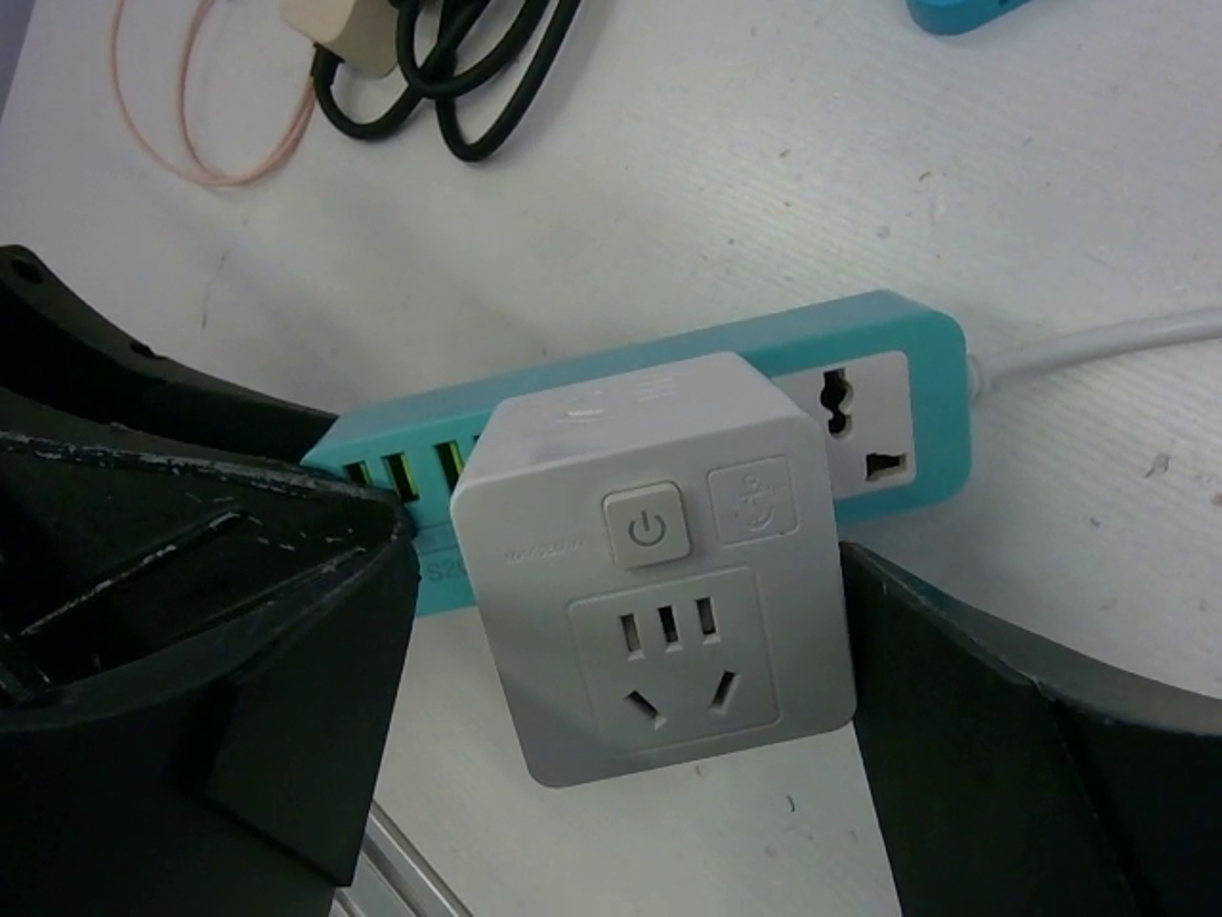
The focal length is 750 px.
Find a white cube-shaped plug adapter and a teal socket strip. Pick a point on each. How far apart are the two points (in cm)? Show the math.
White cube-shaped plug adapter: pixel (642, 514), depth ≈ 11.3 cm
Teal socket strip: pixel (409, 447), depth ≈ 16.9 cm
Difference in the image plane ≈ 5.2 cm
Depth difference = 16.9 - 11.3 = 5.6 cm
Distance = √(difference in the image plane² + depth difference²) = √(5.2² + 5.6²) = 7.6 cm
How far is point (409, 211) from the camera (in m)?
0.309
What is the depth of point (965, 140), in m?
0.211
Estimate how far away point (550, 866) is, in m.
0.274
